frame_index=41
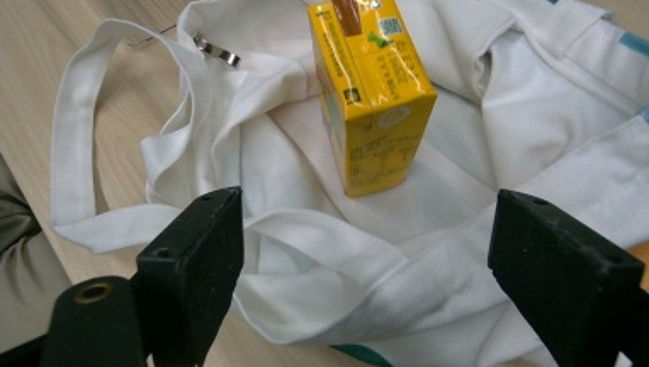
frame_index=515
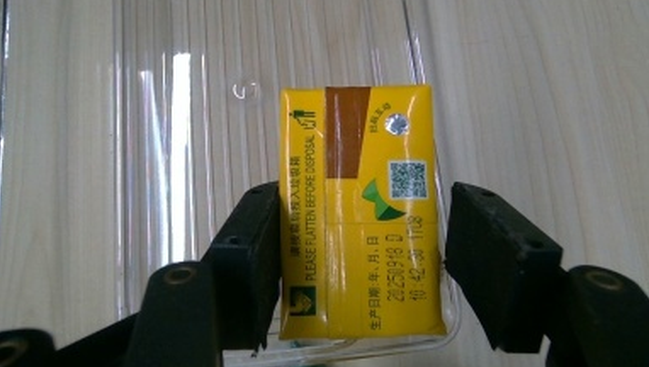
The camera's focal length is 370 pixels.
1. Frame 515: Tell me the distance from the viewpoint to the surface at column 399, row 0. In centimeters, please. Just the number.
22.6
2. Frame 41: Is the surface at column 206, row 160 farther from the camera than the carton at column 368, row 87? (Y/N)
Y
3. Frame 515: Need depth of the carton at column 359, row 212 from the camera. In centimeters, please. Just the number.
7.5
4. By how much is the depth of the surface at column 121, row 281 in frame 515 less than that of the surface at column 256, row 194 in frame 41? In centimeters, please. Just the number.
4.7
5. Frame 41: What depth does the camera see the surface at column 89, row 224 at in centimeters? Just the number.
20.3
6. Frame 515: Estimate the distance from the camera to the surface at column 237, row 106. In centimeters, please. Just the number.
21.5
